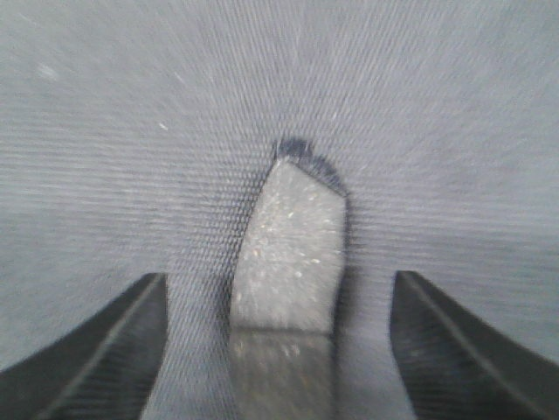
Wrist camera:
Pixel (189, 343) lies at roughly 0.168m from the camera.
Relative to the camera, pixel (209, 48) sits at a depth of 0.157m.
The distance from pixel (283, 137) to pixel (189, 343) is 0.087m.
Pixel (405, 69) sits 0.150m from the camera.
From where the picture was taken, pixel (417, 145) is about 0.152m away.
